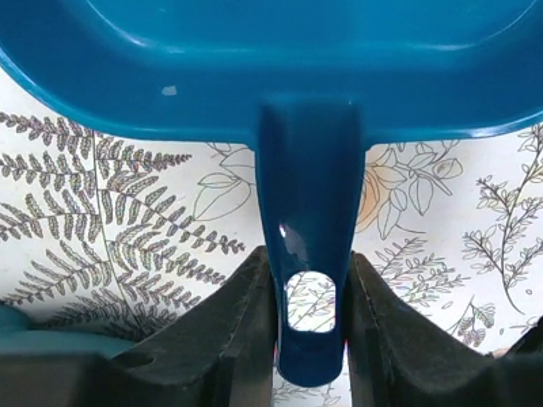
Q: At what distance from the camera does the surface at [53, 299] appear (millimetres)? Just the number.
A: 219
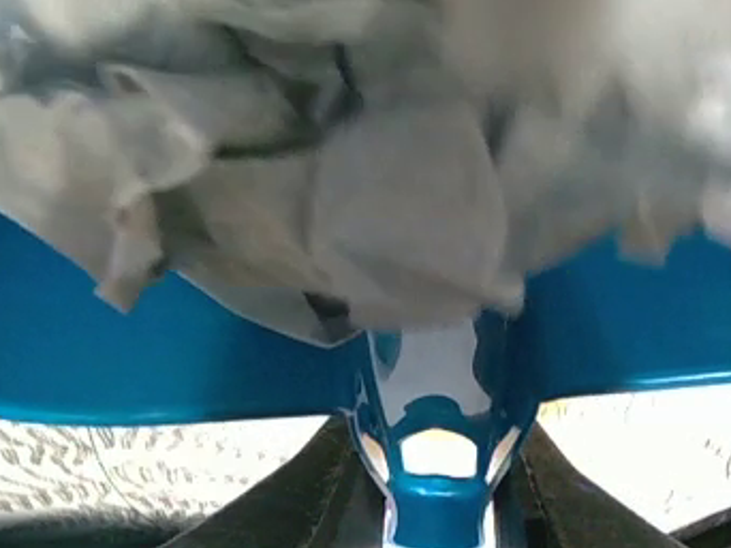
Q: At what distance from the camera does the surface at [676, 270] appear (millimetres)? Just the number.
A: 87
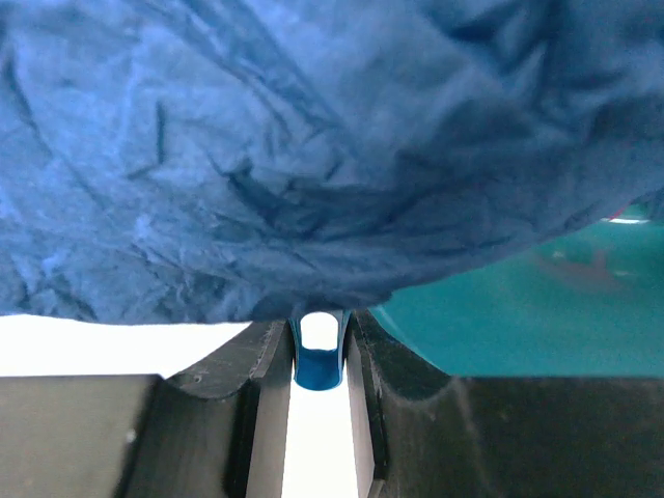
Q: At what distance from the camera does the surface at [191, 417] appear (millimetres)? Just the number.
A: 41
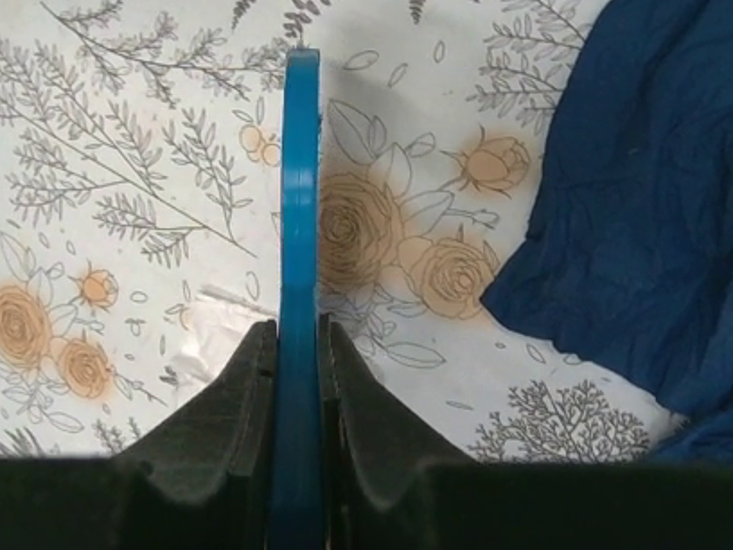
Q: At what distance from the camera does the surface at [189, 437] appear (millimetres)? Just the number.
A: 86
